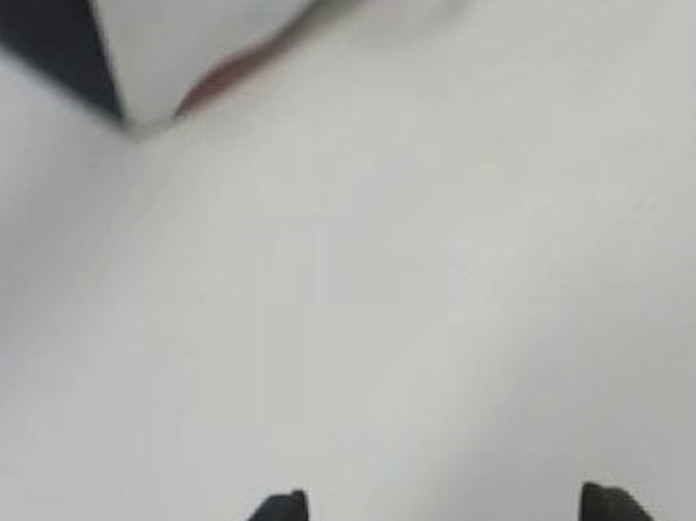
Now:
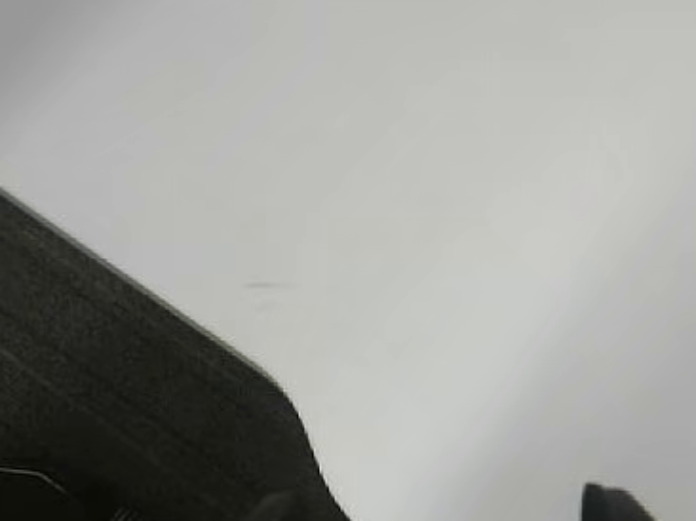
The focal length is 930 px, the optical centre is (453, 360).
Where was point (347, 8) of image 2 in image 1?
[279, 378]
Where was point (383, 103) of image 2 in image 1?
[324, 481]
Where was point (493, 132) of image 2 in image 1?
[443, 502]
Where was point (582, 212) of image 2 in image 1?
out of view
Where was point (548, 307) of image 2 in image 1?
out of view
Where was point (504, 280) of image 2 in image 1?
out of view
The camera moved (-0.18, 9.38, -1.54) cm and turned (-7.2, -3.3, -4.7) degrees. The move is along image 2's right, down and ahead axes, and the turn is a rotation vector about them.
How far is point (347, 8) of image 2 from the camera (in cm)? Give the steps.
In image 1: (279, 378)
Lens distortion: small
With the camera's turn undone = (279, 378) rotated by (7.2, 3.3, 4.7) degrees = (337, 249)
Shift in y = 249 - 8 = 241 px
Pixels from centre = 249 - 360 = -111 px
Depth = (focal length * move down - pixels from centre * move ahead) / shift = (930 * 9.38 - (-111) * (-1.54)) / 241 = (8723.4 - 170.94) / 241 = 8552.46 / 241 = 35.5 cm
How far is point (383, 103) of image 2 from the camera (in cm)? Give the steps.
In image 1: (324, 481)
Lens distortion: small
With the camera's turn undone = (324, 481) rotated by (7.2, 3.3, 4.7) degrees = (374, 355)
Shift in y = 355 - 103 = 252 px
Pixels from centre = 355 - 360 = -5 px
Depth = (focal length * move down - pixels from centre * move ahead) / shift = (930 * 9.38 - (-5) * (-1.54)) / 252 = (8723.4 - 7.7) / 252 = 8715.7 / 252 = 34.6 cm
